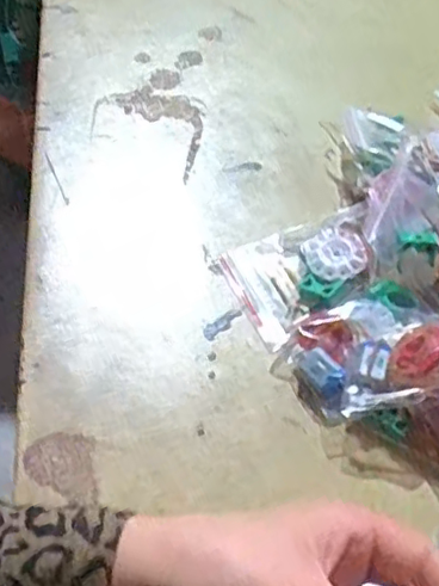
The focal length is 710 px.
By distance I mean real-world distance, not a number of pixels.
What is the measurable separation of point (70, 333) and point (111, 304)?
0.032m

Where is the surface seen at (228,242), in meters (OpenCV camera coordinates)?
(0.006, -0.035, 0.490)

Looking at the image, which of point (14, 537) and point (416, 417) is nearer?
point (14, 537)

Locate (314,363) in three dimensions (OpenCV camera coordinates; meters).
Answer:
(0.055, 0.041, 0.416)

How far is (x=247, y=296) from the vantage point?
18.19 inches

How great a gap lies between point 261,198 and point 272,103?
0.104 metres

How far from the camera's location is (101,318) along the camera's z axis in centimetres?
44.6

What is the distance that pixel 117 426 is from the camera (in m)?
0.407

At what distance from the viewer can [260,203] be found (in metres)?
0.514

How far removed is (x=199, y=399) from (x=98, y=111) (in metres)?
0.266

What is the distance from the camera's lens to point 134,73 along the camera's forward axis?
23.16 inches

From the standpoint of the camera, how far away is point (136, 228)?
49.2cm

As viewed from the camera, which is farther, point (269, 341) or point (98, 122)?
point (98, 122)

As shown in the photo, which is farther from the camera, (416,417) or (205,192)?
(205,192)

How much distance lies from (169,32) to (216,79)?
0.237 feet

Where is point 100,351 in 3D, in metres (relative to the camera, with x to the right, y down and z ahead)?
(-0.073, 0.036, 0.435)

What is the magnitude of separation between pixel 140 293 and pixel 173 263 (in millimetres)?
33

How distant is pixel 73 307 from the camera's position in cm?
44.8

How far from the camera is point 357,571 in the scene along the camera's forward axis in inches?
11.79

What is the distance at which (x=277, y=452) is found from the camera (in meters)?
0.402

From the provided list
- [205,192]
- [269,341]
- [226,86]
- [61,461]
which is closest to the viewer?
[61,461]

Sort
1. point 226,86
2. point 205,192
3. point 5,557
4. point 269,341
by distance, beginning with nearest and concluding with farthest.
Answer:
point 5,557 → point 269,341 → point 205,192 → point 226,86

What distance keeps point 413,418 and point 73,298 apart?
0.218 m
